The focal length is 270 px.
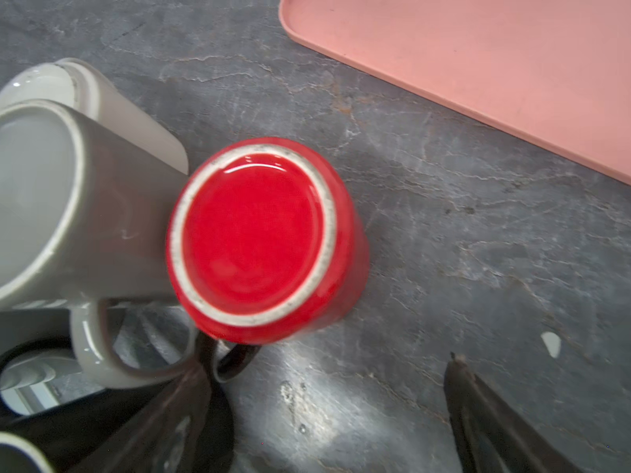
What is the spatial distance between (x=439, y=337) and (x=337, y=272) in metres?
0.101

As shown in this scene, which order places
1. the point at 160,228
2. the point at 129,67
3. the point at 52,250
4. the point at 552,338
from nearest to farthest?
the point at 52,250 < the point at 160,228 < the point at 552,338 < the point at 129,67

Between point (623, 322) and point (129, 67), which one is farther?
point (129, 67)

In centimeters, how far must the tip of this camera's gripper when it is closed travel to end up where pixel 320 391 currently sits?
8.6

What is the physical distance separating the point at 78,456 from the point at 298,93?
23.1 centimetres

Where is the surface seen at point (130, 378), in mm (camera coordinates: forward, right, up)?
(120, -80, -57)

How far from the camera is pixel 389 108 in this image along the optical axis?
0.643ft

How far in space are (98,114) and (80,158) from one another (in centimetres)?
8.2

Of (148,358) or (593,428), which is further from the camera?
(148,358)

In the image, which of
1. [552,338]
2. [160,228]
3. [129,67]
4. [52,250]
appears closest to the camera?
[52,250]

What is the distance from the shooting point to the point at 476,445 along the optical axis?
7.9cm

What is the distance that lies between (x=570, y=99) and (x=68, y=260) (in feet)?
0.909

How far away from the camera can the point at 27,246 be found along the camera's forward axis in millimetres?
94

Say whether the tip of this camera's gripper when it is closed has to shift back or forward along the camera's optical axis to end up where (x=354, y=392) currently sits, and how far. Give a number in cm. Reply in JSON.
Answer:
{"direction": "forward", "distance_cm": 6.9}

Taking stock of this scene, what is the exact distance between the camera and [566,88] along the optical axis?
16.7 cm

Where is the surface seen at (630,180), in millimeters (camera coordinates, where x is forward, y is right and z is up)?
(149, 186, 31)

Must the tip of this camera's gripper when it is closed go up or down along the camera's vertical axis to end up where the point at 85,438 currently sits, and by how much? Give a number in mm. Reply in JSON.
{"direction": "down", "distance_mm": 29}

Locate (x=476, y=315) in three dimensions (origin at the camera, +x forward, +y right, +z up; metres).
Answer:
(0.158, 0.096, -0.044)

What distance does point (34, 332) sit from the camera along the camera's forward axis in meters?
0.158

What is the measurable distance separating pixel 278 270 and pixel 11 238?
0.093 meters

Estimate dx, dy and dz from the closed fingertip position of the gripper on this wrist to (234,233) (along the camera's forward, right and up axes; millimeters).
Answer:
(15, -35, 48)

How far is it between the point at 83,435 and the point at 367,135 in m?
0.214

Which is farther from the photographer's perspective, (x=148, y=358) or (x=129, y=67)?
(x=129, y=67)

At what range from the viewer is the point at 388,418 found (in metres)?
0.159

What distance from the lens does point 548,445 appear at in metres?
0.060

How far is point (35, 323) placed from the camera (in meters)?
0.160

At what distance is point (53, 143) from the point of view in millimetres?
101
